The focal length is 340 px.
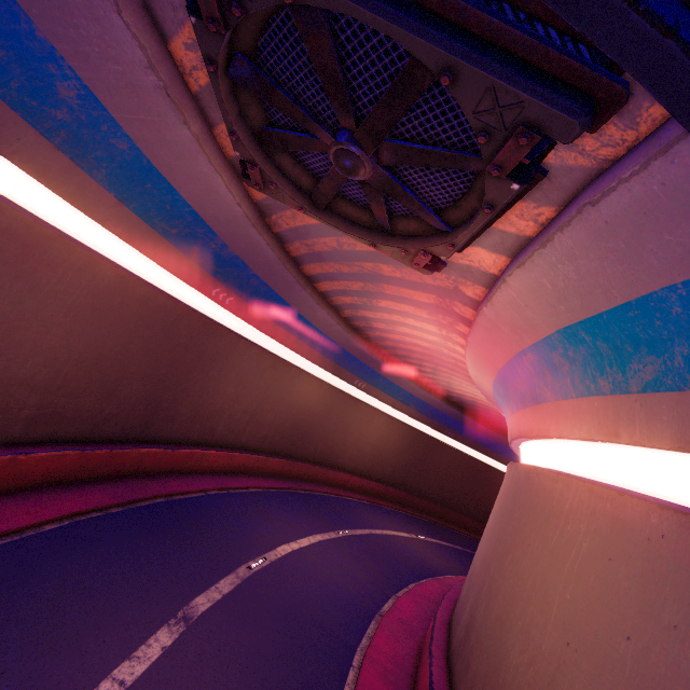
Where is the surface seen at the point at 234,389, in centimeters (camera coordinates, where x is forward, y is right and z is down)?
(1989, -637, 258)

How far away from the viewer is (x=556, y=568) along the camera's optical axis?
6.95 meters

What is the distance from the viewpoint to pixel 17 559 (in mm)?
8594

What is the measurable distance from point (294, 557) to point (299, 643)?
4844 mm

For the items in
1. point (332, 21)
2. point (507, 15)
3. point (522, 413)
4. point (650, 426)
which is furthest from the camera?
point (522, 413)

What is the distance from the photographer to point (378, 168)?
648 cm

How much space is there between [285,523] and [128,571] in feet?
30.2

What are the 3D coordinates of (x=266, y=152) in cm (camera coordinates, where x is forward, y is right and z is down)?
(788, -178, -439)

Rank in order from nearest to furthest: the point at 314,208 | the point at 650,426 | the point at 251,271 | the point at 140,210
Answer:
the point at 650,426 < the point at 314,208 < the point at 140,210 < the point at 251,271

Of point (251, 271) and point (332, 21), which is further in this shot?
point (251, 271)

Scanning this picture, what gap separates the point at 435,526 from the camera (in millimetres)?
33625

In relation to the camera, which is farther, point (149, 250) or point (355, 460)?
point (355, 460)

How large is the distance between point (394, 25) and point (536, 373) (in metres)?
8.63

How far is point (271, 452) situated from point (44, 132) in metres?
21.0

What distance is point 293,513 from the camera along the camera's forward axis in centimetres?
1989

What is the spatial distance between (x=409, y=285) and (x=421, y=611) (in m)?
14.4

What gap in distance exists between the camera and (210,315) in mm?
16953

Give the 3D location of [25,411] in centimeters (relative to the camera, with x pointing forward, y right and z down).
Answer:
(1053, -976, 202)

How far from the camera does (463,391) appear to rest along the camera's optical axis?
95.7 ft

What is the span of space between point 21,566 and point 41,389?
4870 mm

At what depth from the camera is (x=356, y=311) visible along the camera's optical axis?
1969 centimetres

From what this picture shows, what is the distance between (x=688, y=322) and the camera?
15.9 ft

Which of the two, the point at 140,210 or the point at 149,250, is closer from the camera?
the point at 140,210
